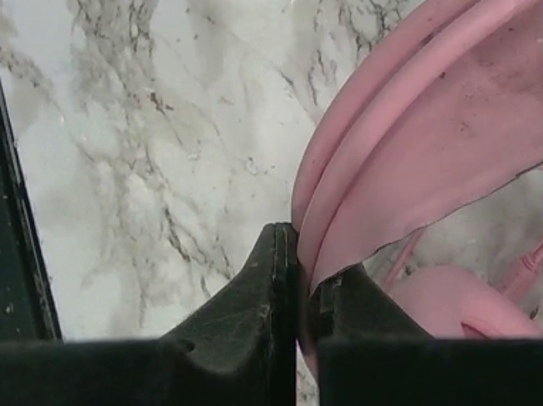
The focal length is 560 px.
- the spot at 360,253 depth from viewpoint (inches): 4.1
- depth diff the spot at 466,33 - the spot at 482,399 (inches): 2.3
- foreground pick, the spot at 397,328 vs the spot at 91,142: spot at 397,328
- the spot at 165,92 distance from lens (inches): 11.7
